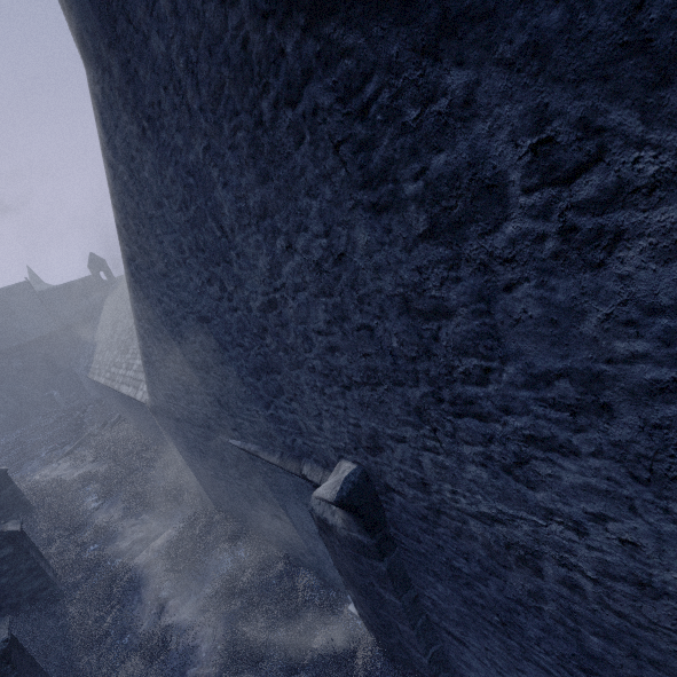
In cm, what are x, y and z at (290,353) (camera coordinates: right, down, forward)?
(-49, 15, 370)

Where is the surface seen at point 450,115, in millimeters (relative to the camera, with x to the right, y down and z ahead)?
(472, -944, 1533)

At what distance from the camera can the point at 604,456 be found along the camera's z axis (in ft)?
5.71

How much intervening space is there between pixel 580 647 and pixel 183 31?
508 centimetres

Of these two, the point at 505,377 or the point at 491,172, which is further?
the point at 505,377

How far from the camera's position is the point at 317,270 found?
272 cm

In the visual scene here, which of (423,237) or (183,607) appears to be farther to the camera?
(183,607)

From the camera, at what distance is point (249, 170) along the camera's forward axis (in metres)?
2.79

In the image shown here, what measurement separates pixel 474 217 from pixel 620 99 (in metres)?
0.61

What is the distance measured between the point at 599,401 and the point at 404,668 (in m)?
4.95

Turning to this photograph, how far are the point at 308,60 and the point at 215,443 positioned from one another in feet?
22.0

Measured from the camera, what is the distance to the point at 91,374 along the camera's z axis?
79.3 feet

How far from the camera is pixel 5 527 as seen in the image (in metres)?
8.18

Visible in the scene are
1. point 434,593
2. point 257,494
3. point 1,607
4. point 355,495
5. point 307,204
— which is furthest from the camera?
point 1,607

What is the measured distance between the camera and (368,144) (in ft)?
6.23

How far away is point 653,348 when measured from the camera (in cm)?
140

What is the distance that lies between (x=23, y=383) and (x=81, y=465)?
1078 inches

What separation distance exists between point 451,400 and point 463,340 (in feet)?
1.52

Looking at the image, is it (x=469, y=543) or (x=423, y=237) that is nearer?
(x=423, y=237)

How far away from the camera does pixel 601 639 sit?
7.63 ft

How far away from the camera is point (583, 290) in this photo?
1.48 metres

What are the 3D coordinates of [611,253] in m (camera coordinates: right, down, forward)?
(0.99, -0.31, 1.35)

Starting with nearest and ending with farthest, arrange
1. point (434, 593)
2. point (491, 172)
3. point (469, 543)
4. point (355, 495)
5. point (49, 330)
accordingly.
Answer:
point (491, 172)
point (469, 543)
point (355, 495)
point (434, 593)
point (49, 330)
